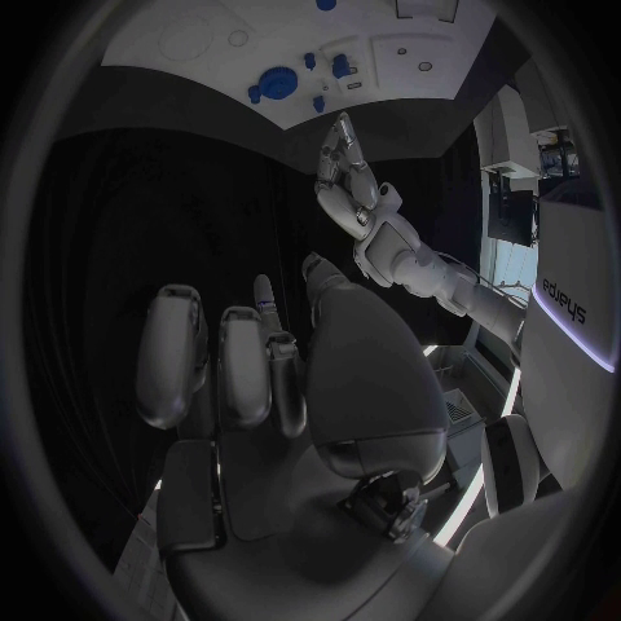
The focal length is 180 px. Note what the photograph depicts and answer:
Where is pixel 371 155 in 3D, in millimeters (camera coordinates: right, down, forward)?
(254, -478, 545)

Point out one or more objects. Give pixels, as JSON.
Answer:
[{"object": "board", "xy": [181, 45]}]

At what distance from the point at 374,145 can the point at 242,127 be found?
0.423 m

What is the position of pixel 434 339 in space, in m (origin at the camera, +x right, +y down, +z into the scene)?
(1.069, 0.199, 1.220)

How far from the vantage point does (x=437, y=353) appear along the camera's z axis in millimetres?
2189

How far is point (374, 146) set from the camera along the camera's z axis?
465 mm

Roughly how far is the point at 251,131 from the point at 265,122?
4.5 cm

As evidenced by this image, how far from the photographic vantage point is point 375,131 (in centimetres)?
36.3

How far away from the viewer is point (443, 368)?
7.585ft

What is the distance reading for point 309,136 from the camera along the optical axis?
0.388 metres

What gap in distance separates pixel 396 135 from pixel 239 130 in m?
0.428

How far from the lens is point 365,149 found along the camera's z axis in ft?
1.610

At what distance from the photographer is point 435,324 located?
1.157m

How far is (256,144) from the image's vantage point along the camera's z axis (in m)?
0.382

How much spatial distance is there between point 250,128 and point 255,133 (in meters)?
0.029
